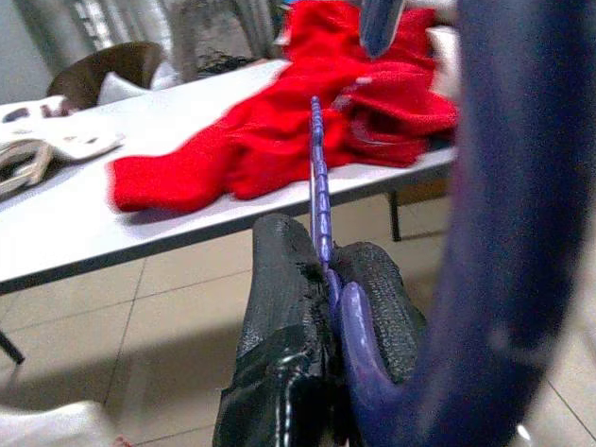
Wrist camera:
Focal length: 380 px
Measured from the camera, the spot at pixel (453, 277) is 55 mm away.
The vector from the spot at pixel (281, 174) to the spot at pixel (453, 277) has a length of 306 mm.
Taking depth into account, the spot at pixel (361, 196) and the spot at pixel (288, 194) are 67 mm apart.
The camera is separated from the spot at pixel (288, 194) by 350 mm.
